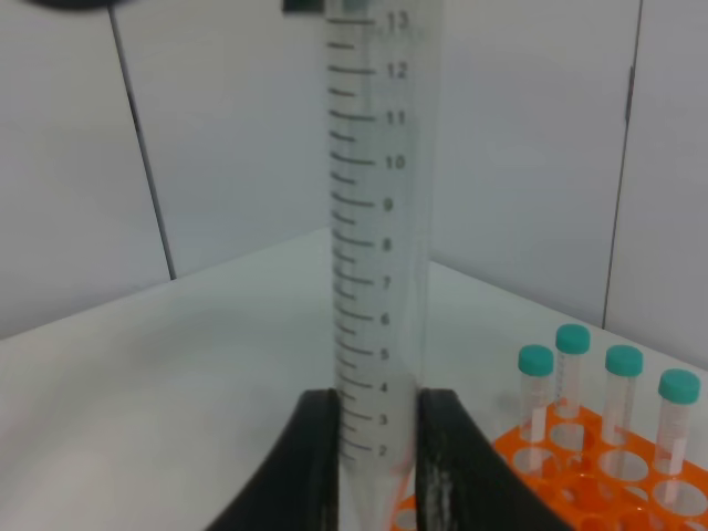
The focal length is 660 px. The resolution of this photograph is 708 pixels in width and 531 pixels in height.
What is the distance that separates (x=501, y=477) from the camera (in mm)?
88

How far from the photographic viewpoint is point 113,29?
685mm

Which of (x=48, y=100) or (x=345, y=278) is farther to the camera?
(x=48, y=100)

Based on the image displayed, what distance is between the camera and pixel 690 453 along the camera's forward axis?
496 millimetres

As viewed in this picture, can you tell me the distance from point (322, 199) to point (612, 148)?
16.58 inches

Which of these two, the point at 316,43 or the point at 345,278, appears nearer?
the point at 345,278

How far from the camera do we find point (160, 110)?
2.435 ft

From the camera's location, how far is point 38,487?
49.8 centimetres

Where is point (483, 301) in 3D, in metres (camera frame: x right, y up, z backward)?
(0.144, -0.035, -0.728)

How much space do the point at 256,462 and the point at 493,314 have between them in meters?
0.31

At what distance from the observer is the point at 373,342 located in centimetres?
10.6

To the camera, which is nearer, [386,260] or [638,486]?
[386,260]

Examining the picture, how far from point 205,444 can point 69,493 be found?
102mm

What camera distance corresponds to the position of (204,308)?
0.74 metres

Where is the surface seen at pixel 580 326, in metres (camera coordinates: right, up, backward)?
(0.149, -0.037, -0.438)

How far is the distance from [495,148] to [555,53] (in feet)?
0.40

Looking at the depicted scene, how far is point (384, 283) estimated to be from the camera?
10.2 centimetres
